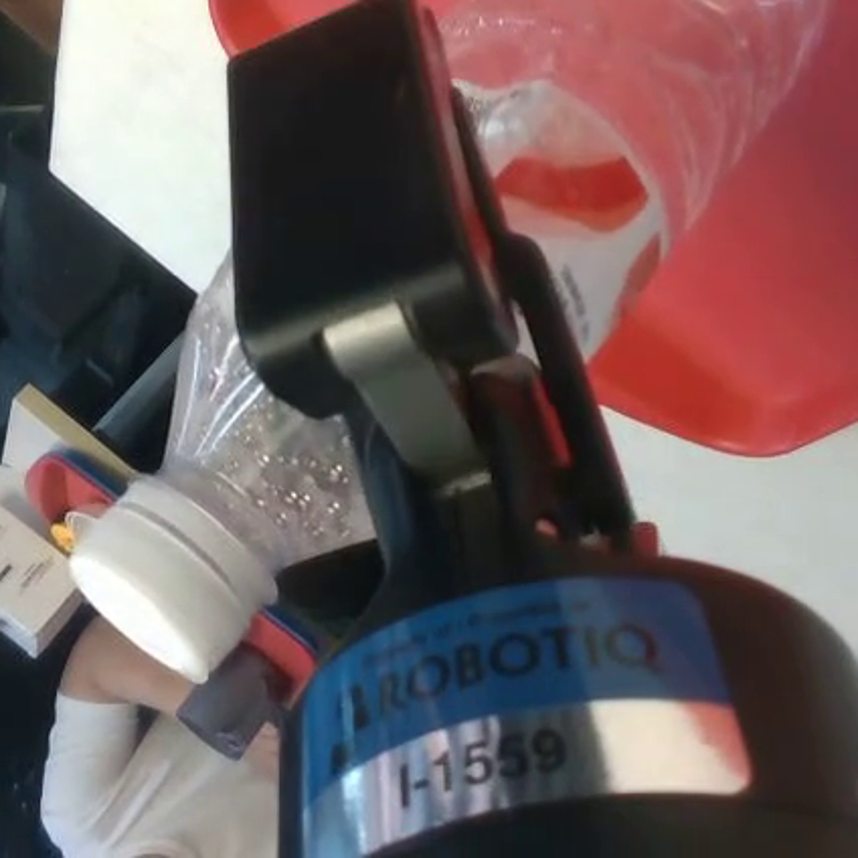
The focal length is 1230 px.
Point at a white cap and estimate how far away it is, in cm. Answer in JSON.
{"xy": [156, 565], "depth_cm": 20.2}
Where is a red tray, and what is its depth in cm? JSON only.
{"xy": [810, 306], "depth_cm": 38.6}
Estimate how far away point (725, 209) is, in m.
0.378
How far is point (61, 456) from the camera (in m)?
1.219
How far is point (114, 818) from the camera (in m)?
1.796
